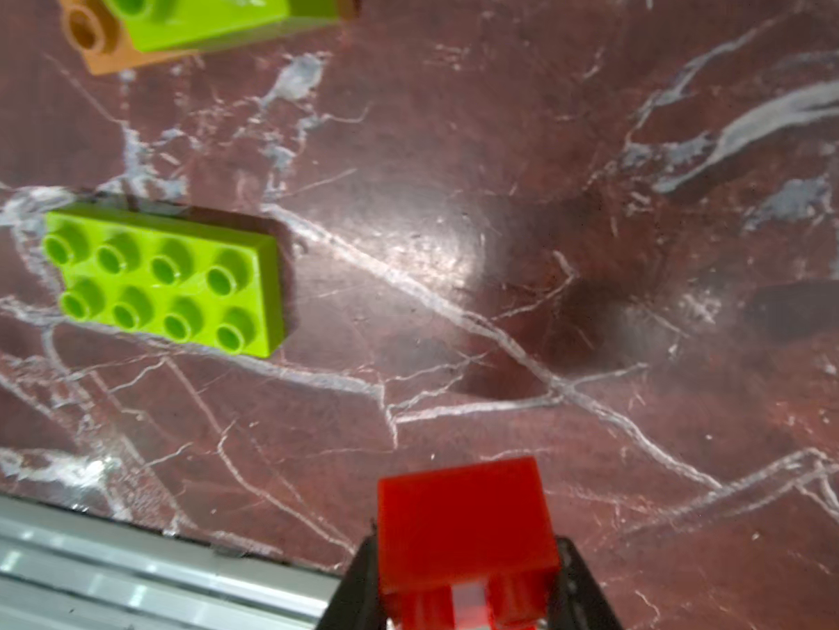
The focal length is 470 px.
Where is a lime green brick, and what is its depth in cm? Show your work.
Pixel: (181, 280)
Edge pixels: (50, 259), (279, 299)
Size in pixels = √((279 − 50)² + (299 − 259)²) = 232 px
True size ≈ 6.3 cm
Depth = focal length × true size ÷ size in pixels = 470 × 6.3 ÷ 232 = 12.8 cm
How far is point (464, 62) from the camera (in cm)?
10.1
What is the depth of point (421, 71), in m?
0.104
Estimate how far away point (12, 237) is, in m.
0.147
